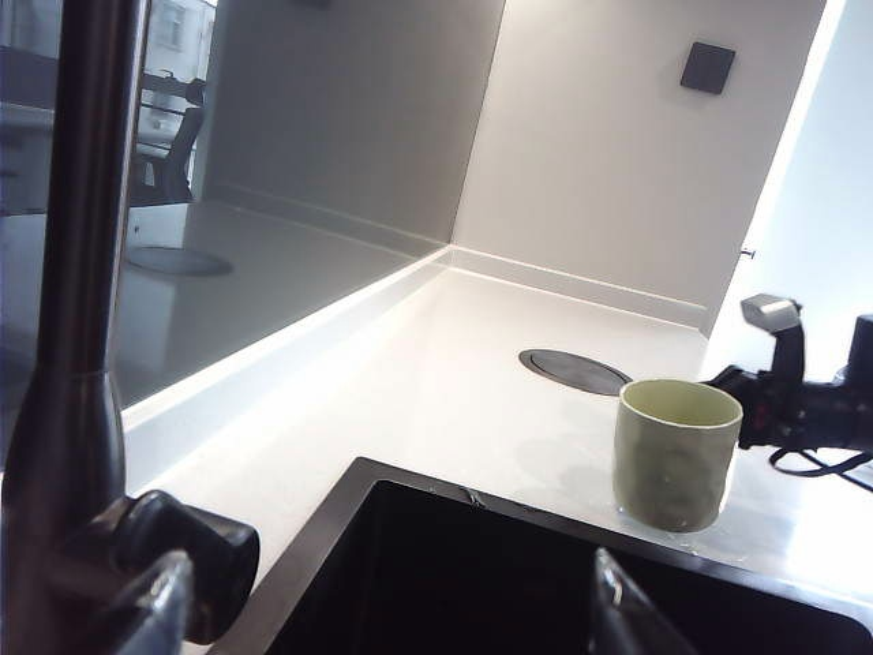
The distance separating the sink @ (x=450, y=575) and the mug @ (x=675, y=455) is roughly seven inches.
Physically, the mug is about five inches in length.
